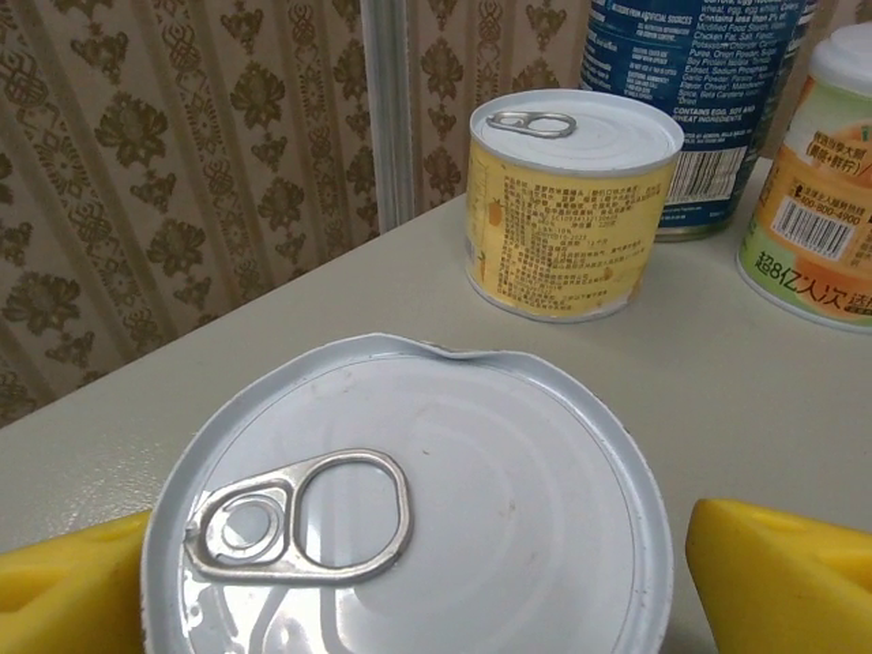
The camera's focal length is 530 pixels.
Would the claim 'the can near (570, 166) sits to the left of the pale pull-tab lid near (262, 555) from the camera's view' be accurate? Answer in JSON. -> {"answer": "no"}
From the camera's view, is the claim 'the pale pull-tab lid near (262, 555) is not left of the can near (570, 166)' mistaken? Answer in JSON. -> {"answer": "yes"}
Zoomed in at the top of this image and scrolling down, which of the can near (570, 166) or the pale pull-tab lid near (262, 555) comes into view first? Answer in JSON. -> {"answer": "the can"}
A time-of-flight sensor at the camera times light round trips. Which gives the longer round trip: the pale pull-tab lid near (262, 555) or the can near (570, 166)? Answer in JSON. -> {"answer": "the can"}
